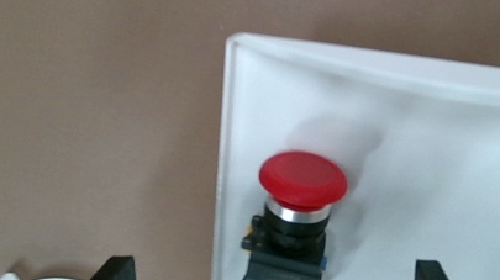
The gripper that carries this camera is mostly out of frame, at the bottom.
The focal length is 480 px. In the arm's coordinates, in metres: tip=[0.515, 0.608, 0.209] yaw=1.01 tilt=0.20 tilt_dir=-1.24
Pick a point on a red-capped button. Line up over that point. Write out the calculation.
Red-capped button: pixel (303, 181)
Going straight down, the gripper lands at: (295, 214)
Error right in the picture: about 0.003 m
Error up in the picture: about 0.012 m
Picture right, in the arm's axes = (cos(yaw), sin(yaw)) = (cos(1.01), sin(1.01)) = (0.532, 0.847)
Picture up, in the arm's axes = (-sin(yaw), cos(yaw)) = (-0.847, 0.532)
Move = error right * picture right + error up * picture up = 0.003 * (0.532, 0.847) + 0.012 * (-0.847, 0.532) = (-0.009, 0.009) m
Target = tip + move = (0.515, 0.608) + (-0.009, 0.009) = (0.506, 0.617) m
Distance to move = sqrt((-0.009)^2 + 0.009^2) = 0.013 m
Lined up before the move (within 0.02 m)? 0.013 < 0.02, so yes
